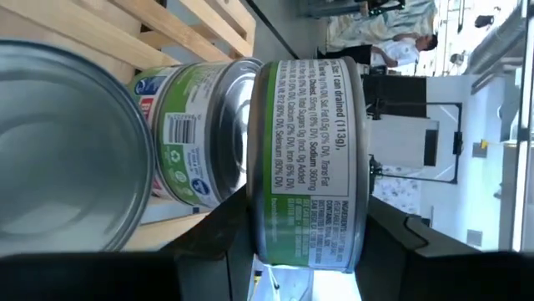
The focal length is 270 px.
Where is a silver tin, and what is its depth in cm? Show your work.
Position in the image: (292, 233)
Endpoints: (307, 60), (307, 266)
Span in pixels = 266 − 60 = 206 px
True span ≈ 6.6 cm
Depth = focal length × true span / span in pixels = 270 × 6.6 / 206 = 8.7 cm
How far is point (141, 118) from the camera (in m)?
0.12
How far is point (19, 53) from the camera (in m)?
0.09
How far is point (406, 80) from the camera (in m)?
3.38
